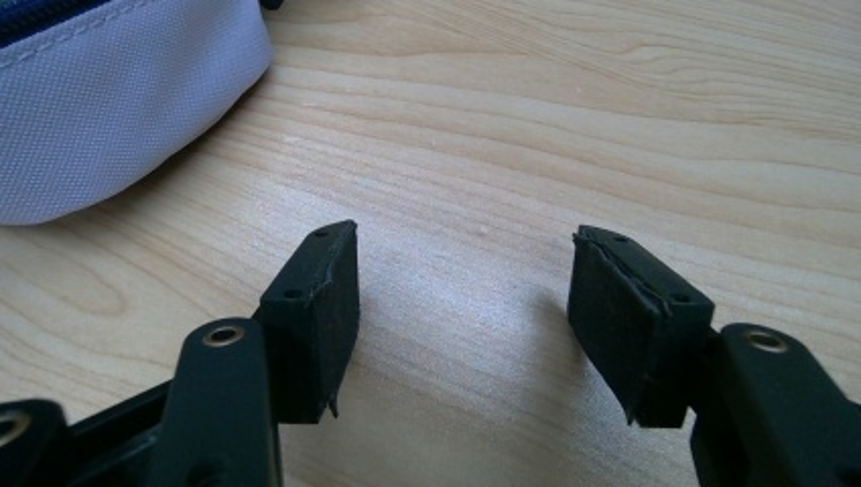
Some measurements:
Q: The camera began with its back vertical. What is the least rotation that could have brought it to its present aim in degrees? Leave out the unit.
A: 60
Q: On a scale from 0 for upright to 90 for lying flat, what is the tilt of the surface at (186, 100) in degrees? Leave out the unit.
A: 11
